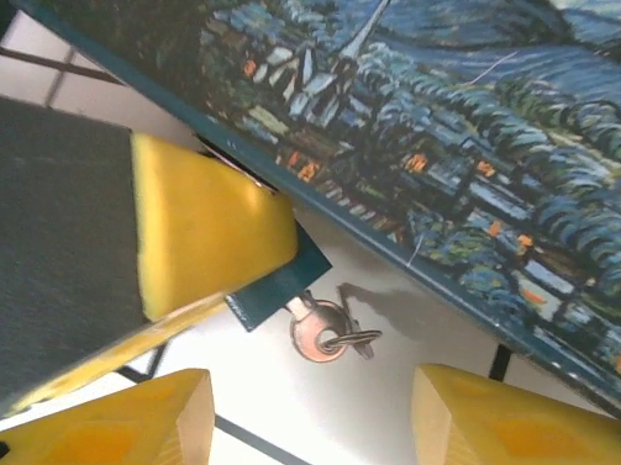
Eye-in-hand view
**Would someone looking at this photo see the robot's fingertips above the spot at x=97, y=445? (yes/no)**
Yes.

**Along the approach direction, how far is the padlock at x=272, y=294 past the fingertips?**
Roughly 2.1 centimeters.

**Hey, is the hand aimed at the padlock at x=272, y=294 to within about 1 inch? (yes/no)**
Yes.

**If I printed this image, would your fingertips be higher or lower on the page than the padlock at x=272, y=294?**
Lower.

